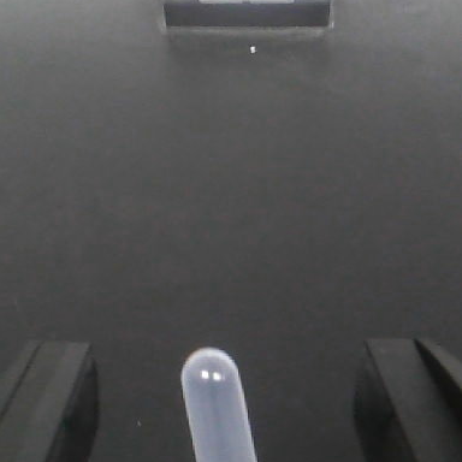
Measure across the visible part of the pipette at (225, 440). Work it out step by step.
Real span ≈ 1.4 cm
Opposite edges: (194, 447), (251, 436)
Apparent span = √((251 − 194)² + (447 − 436)²) = 58 px
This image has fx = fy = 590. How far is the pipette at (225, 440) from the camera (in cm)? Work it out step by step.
Depth = focal length × real span ÷ apparent span = 590 × 1.4 ÷ 58 = 14.2 cm
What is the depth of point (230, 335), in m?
0.287
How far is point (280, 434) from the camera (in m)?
0.246
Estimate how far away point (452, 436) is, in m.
0.087
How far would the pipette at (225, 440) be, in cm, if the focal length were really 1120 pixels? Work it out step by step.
Depth = focal length × real span ÷ apparent span = 1120 × 1.4 ÷ 58 = 27.0 cm
